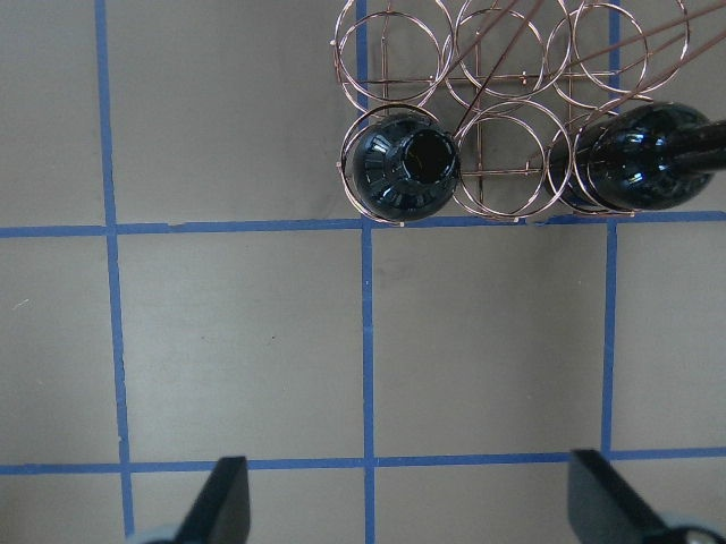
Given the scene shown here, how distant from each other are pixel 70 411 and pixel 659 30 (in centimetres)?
68.0

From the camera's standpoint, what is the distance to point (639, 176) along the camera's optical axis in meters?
0.34

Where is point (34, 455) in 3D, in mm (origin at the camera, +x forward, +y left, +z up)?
(524, 337, -188)

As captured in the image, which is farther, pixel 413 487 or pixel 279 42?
pixel 413 487

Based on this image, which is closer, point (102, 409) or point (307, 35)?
point (307, 35)

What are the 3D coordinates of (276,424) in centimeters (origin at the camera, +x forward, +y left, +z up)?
(52.4, 9.4, -15.6)

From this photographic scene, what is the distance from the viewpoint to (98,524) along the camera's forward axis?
53.2cm

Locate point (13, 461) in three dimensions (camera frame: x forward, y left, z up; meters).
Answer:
(0.524, 0.360, -0.195)

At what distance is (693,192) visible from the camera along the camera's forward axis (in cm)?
33.8

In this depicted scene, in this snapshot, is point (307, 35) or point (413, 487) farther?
point (413, 487)

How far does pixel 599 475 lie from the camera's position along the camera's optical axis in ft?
0.42

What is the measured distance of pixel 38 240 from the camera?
504 millimetres

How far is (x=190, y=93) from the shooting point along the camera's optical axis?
492 mm

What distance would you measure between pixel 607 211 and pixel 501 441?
24.9cm

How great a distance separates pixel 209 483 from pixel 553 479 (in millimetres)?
492

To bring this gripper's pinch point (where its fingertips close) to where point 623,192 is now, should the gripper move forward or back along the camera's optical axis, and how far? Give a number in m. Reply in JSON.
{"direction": "forward", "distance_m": 0.194}

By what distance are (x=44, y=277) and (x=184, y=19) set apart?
0.28 metres

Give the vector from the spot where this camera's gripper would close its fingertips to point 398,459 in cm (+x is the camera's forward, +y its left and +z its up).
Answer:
(36.9, -1.8, -13.3)

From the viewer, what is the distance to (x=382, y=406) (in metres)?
0.52

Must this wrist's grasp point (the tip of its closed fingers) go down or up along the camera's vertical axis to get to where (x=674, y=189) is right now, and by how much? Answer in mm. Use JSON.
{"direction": "up", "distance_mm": 111}

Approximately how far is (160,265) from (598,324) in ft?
1.42

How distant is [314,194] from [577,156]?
0.24 meters

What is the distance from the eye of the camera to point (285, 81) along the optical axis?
1.615 feet

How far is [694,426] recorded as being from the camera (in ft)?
1.74

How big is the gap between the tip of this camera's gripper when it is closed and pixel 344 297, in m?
0.36
